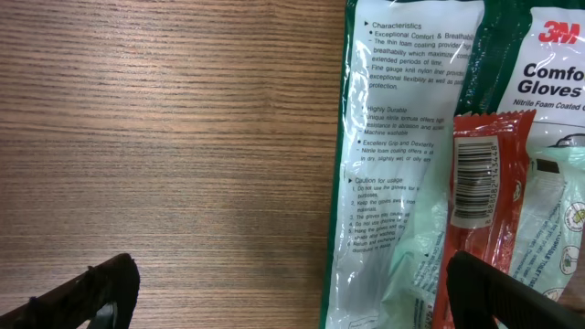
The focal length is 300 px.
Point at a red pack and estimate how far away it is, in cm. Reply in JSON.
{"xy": [490, 155], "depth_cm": 9.8}
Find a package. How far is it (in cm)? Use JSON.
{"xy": [407, 49], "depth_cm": 12.4}
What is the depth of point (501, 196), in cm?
10.2
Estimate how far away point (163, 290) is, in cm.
16.5
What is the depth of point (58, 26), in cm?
12.9
